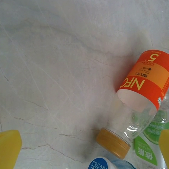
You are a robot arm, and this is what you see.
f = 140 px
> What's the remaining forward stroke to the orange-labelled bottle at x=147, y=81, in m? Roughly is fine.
0.09 metres ahead.
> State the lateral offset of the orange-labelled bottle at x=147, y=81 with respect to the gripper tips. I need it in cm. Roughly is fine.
About 7 centimetres right.
